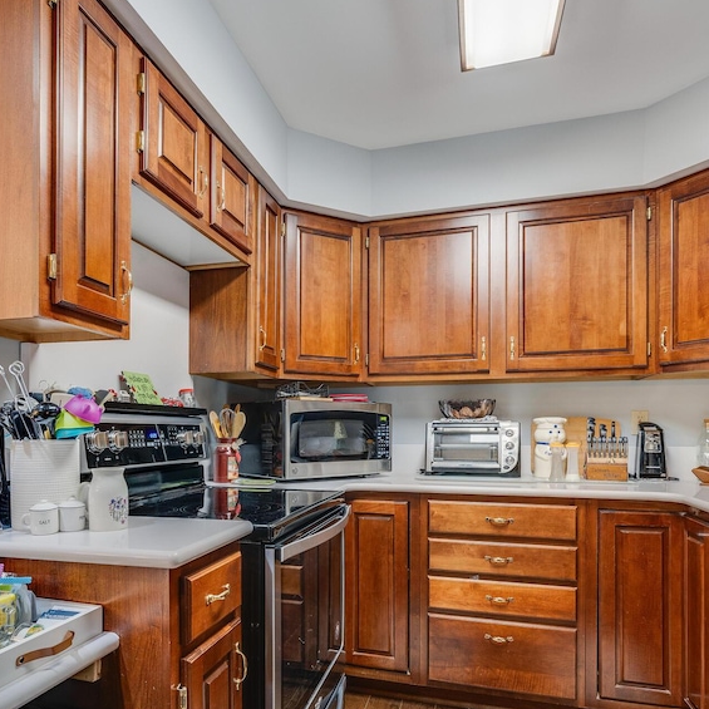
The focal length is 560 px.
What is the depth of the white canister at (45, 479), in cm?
126.6
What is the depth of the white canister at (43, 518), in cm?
120.3
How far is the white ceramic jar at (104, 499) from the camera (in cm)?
124.5
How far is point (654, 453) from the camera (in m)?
2.564
